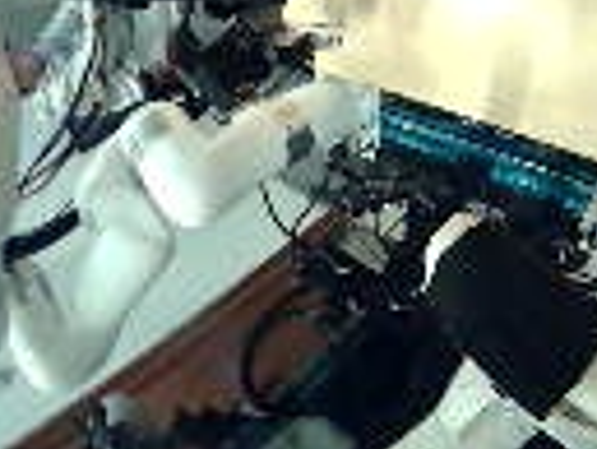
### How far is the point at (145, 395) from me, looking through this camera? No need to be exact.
about 136 cm

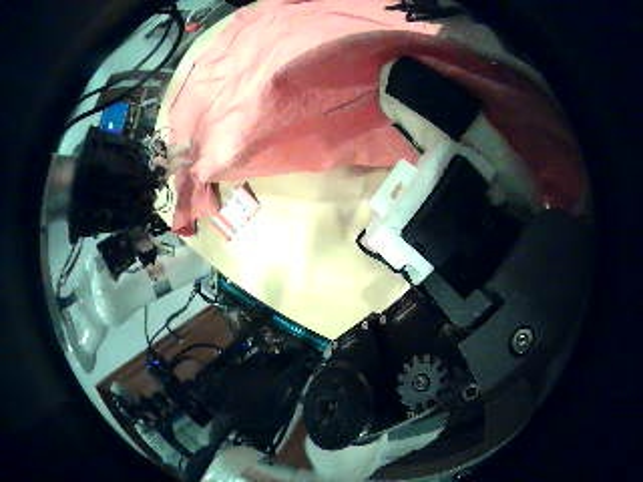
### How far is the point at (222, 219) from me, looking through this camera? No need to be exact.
about 22 cm

